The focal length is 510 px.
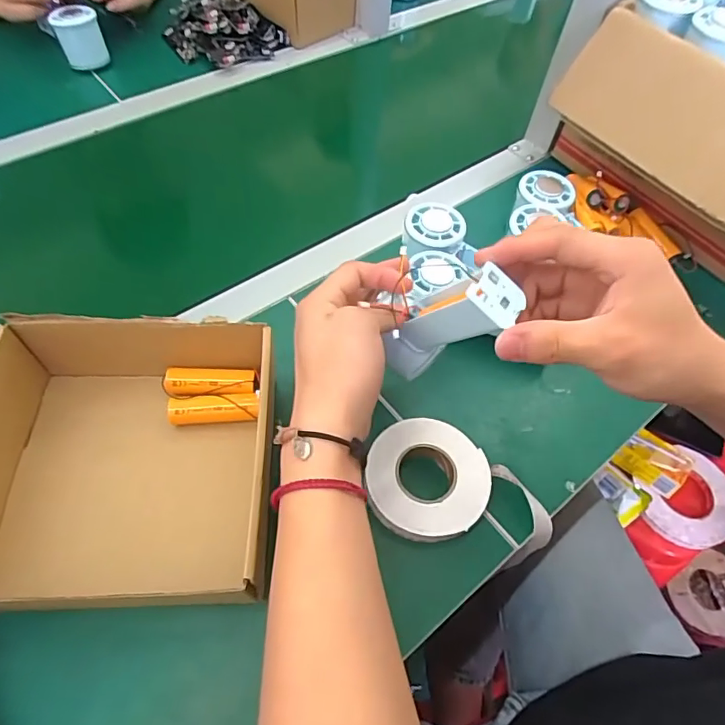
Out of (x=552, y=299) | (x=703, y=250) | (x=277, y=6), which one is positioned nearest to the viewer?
(x=552, y=299)

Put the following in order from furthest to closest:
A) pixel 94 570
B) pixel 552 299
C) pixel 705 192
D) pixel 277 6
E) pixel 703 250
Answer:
pixel 277 6, pixel 703 250, pixel 705 192, pixel 94 570, pixel 552 299

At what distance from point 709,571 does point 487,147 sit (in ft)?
5.996

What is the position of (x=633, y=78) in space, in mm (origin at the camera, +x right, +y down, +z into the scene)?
(258, -271, 485)

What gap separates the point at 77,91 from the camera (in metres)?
0.683

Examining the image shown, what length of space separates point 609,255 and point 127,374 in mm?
375

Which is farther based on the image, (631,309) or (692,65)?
(692,65)

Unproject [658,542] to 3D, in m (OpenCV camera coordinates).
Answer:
(0.407, 0.247, 0.705)

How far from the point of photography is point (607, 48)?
0.494 metres

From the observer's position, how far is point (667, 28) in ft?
1.574

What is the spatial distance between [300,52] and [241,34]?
0.283 ft

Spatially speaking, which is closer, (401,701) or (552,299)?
(401,701)

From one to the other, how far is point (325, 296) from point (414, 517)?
0.171 meters

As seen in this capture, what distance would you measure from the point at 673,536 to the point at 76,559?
0.717m

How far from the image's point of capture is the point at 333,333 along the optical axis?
29.9 centimetres

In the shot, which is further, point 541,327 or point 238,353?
point 238,353

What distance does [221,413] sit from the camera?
40.3 cm

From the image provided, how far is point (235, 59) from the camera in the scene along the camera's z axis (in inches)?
28.46

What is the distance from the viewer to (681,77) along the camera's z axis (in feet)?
1.548

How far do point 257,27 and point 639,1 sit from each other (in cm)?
50.5

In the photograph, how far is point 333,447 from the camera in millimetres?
276

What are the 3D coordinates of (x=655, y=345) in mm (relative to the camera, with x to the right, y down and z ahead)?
(145, -8, 253)

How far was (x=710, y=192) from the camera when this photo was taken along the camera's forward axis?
0.456m
